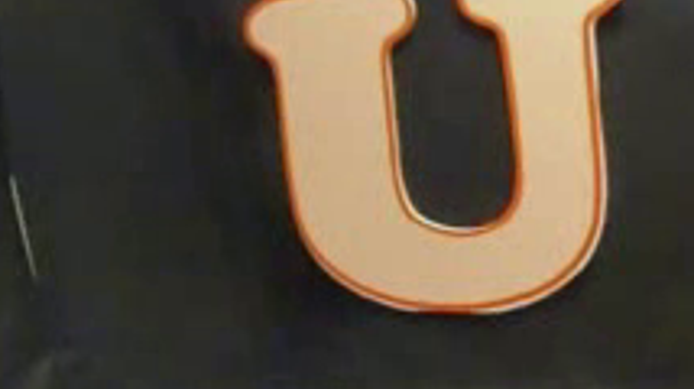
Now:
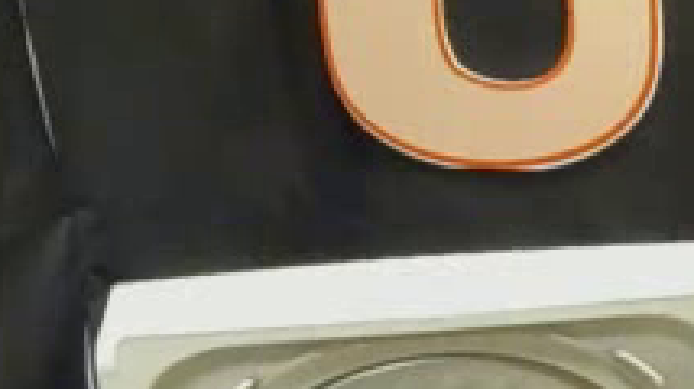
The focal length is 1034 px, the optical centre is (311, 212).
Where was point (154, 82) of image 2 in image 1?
[133, 220]
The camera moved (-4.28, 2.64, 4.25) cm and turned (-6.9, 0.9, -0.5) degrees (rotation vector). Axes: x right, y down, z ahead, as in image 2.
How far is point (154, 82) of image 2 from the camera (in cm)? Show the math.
Match in image 1: (133, 220)
Lens distortion: too large to triangulate
Depth by eye ≈ 98.4 cm
